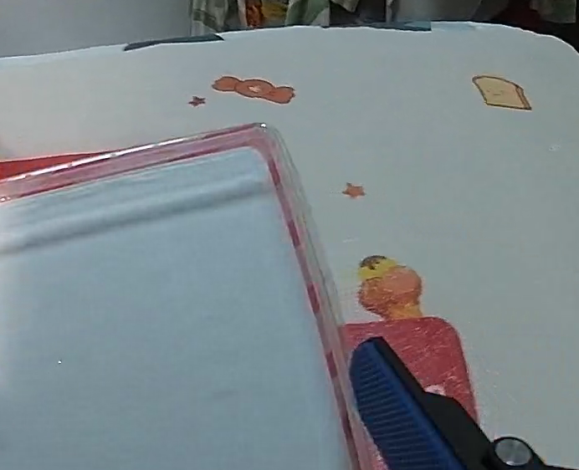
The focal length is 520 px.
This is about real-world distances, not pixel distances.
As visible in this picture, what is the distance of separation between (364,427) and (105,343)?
6.3 centimetres

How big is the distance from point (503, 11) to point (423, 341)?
679 millimetres

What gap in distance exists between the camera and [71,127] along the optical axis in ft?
1.085

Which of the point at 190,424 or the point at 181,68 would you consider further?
the point at 181,68

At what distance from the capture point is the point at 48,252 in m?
0.110

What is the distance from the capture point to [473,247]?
25.4 cm

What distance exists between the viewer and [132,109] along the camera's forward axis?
1.126 feet

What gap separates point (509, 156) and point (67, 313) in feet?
0.929

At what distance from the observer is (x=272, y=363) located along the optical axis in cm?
11.4

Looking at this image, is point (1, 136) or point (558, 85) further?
point (558, 85)

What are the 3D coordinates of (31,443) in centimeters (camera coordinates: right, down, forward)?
(-5.4, 4.8, 9.8)

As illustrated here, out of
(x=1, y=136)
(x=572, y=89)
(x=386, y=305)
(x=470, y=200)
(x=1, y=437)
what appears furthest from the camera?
(x=572, y=89)

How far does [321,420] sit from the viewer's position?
0.113 meters

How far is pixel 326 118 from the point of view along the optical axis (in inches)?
13.04

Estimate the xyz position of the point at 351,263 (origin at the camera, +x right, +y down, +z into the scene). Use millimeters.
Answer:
(30, 14, 248)

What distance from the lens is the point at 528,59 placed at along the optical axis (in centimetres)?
39.6

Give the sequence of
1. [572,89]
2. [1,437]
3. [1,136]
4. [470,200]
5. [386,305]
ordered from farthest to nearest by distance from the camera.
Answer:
[572,89], [1,136], [470,200], [386,305], [1,437]

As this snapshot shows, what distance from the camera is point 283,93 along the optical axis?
352 millimetres

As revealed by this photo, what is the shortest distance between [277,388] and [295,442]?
0.013 meters

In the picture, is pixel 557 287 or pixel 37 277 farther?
pixel 557 287

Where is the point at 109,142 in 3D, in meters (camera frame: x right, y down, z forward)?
(-0.116, -0.061, 0.317)

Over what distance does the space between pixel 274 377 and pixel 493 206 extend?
0.205 meters

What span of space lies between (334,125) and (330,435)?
24.3 cm
